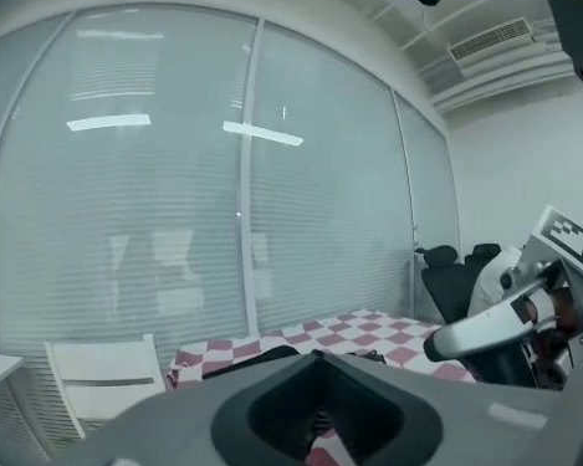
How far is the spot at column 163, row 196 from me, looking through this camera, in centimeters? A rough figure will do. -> 56 cm
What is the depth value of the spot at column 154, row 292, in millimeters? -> 510 mm
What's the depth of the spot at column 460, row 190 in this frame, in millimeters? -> 1558 mm
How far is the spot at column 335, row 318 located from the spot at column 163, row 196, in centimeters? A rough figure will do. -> 78 cm
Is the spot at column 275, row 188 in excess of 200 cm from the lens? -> No
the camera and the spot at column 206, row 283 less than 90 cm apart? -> Yes
